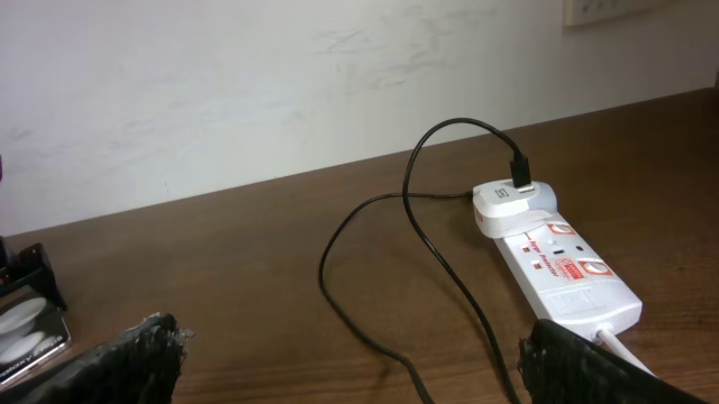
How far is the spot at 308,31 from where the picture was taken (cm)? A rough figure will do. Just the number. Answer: 54
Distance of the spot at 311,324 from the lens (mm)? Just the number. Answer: 334
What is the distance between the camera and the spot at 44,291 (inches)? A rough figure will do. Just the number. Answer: 15
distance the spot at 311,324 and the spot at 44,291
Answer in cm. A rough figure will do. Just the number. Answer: 29
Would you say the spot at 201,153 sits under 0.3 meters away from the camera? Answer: no
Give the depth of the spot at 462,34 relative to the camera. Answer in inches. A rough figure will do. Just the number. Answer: 21
